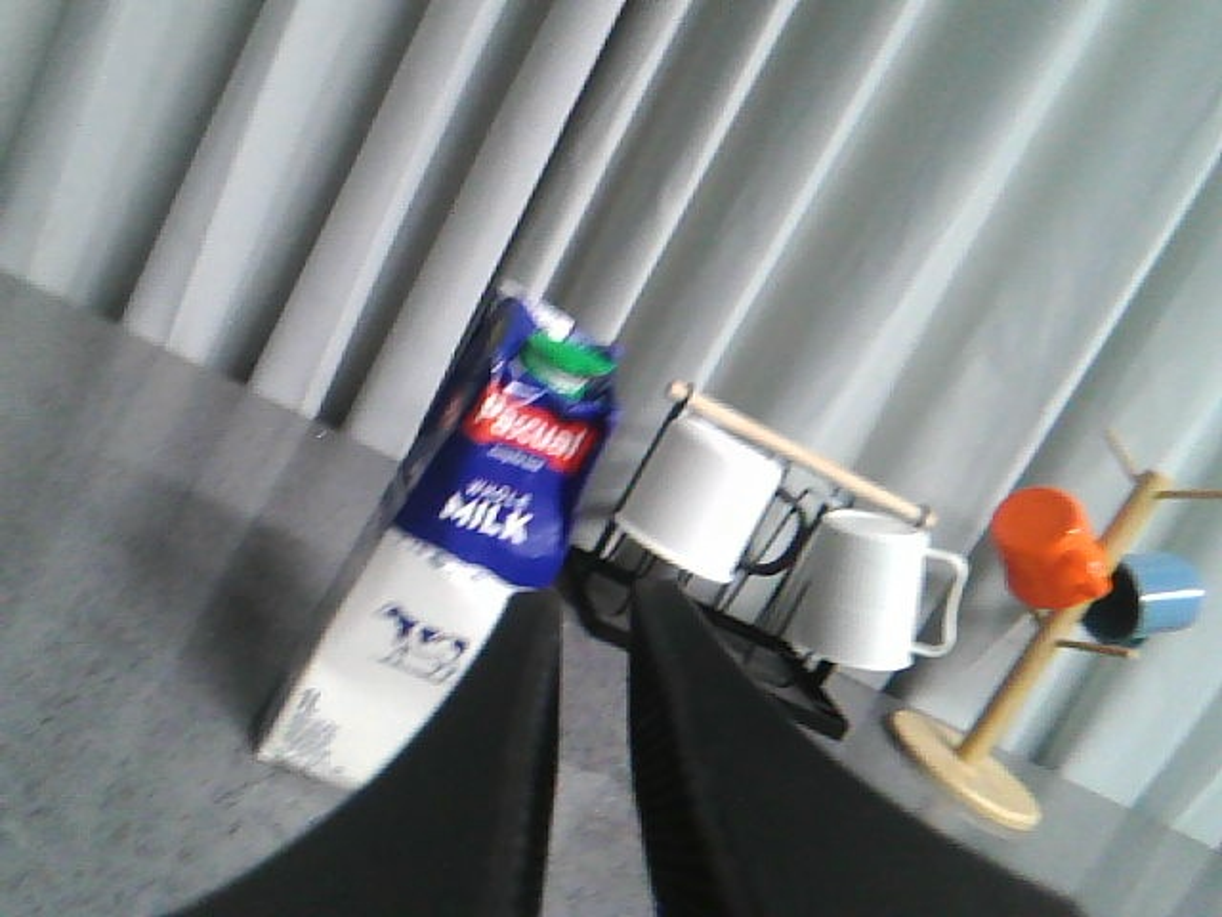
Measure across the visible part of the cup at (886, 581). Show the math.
Real size ≈ 10.9 cm
Edge pixels: (859, 667), (905, 523)
Apparent size = √((905 − 859)² + (667 − 523)²) = 151 px
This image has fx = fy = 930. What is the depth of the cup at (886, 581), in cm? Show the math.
Depth = focal length × real size ÷ apparent size = 930 × 10.9 ÷ 151 = 67.1 cm
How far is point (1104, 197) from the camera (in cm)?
82.0
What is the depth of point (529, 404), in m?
0.35
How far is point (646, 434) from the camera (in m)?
0.83
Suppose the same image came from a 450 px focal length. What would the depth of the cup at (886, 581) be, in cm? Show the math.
Depth = focal length × real size ÷ apparent size = 450 × 10.9 ÷ 151 = 32.5 cm
